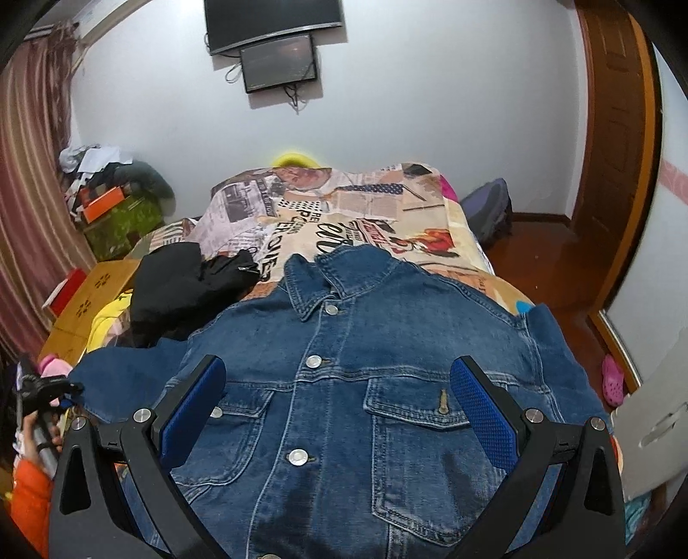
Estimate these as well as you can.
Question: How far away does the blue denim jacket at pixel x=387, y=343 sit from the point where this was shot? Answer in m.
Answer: Roughly 0.271 m from the viewpoint.

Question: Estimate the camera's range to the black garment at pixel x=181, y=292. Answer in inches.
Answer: Looks like 16.0 in.

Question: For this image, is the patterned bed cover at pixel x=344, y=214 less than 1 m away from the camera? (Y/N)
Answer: Y

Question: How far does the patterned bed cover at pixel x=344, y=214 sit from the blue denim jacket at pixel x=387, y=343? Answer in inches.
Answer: Somewhere around 18.9 in.

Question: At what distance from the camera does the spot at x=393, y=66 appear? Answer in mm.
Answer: 1029 mm or so.

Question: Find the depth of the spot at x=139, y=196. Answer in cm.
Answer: I'd estimate 128.9 cm.

